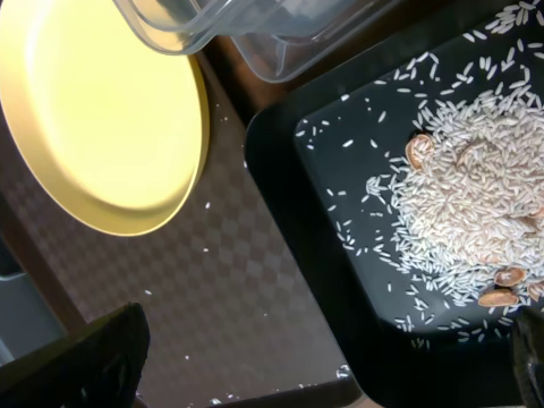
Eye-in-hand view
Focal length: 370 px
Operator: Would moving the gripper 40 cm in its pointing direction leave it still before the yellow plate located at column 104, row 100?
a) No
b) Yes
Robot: a
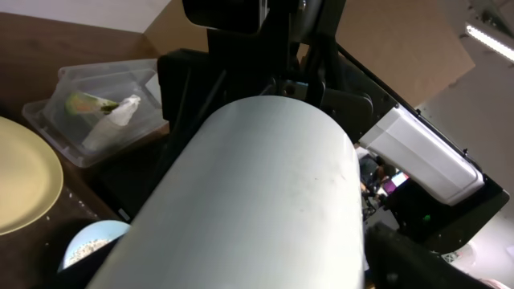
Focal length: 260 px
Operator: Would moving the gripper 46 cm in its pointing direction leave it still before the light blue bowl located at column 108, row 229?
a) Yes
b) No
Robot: b
